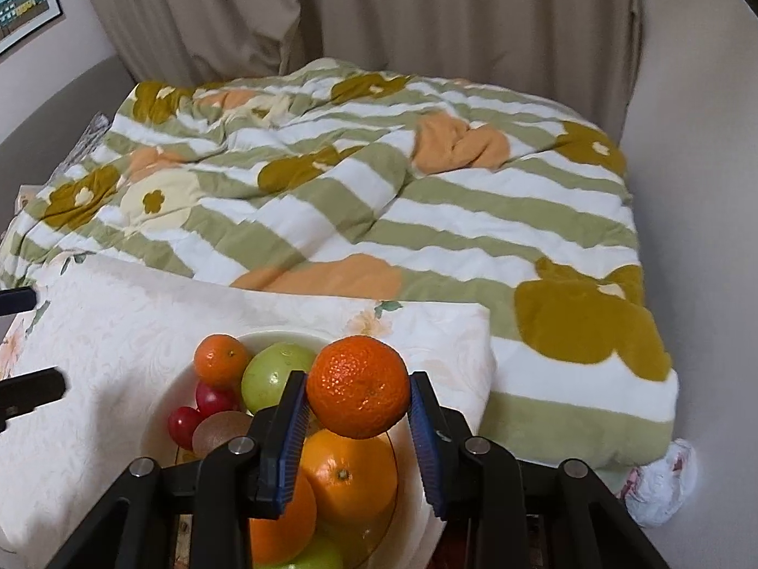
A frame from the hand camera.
Order the bowl at (x=396, y=550) and the tiny orange fruit at (x=223, y=359) by distance to the camera: which is closest?
Answer: The bowl
Find the distance between the large orange at (x=359, y=382) and the camera. In cm, please.
Answer: About 10.2 centimetres
Depth reading at the striped flowered duvet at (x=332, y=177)? In cm, please.
Answer: About 55.4 centimetres
how far between the striped flowered duvet at (x=332, y=177) and the large orange at (x=359, y=382)
In cm, please.
Answer: About 51.1 centimetres
The large orange at (x=359, y=382) width? In cm, please.
Answer: About 3.3 centimetres
